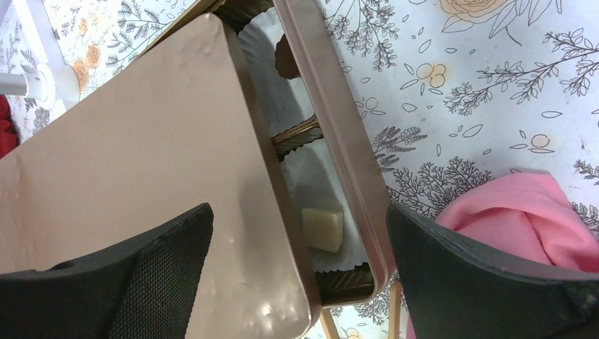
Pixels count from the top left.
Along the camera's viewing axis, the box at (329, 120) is 0.170 m out.
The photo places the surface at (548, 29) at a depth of 0.152 m.
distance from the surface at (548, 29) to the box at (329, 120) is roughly 0.118 m
